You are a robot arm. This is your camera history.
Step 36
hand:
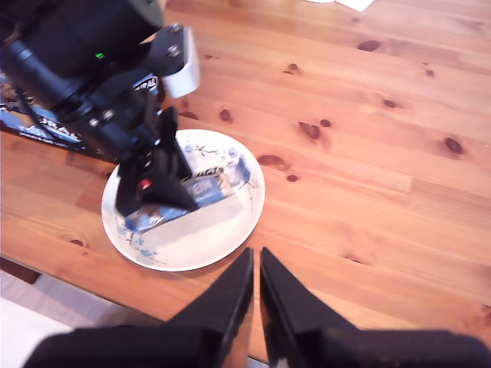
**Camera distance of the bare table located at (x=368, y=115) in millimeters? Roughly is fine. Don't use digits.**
five hundred twenty-two millimetres

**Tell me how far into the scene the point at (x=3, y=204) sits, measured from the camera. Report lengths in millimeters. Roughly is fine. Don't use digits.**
four hundred fifty-nine millimetres

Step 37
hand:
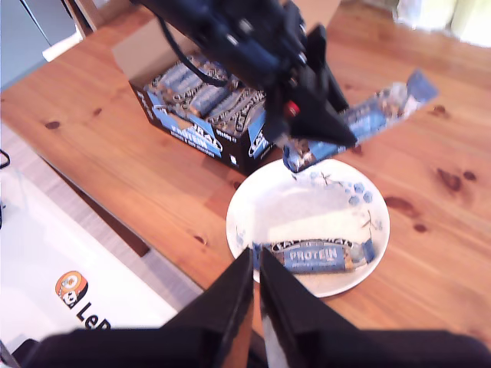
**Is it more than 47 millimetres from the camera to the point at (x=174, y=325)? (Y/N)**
Y

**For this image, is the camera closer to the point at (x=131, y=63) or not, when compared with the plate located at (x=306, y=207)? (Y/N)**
N

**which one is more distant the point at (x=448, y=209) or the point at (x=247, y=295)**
the point at (x=448, y=209)

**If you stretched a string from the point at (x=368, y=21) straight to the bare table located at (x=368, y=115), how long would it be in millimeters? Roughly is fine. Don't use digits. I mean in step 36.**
two hundred thirty-two millimetres

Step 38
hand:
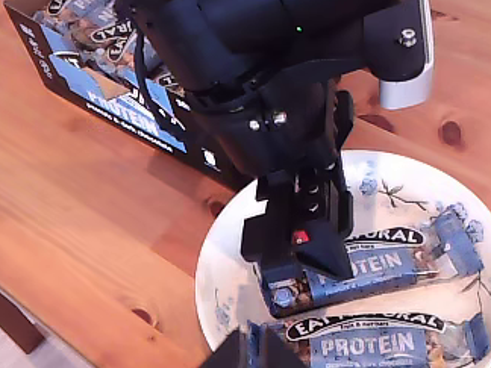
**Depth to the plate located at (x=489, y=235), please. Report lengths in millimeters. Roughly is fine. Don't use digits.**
four hundred twenty-nine millimetres

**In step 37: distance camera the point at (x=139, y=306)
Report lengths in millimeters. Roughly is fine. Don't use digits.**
four hundred seven millimetres

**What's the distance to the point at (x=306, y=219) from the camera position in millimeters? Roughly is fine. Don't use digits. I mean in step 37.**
four hundred fifty-four millimetres

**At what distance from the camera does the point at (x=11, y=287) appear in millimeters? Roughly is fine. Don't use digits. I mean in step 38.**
four hundred ninety-six millimetres

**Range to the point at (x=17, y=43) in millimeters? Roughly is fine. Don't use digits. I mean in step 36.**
two hundred twenty-three millimetres

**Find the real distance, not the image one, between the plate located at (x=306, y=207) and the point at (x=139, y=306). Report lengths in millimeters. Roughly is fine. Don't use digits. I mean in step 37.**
two hundred forty millimetres

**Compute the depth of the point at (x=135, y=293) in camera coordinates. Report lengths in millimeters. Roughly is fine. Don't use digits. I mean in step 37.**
four hundred twenty-one millimetres

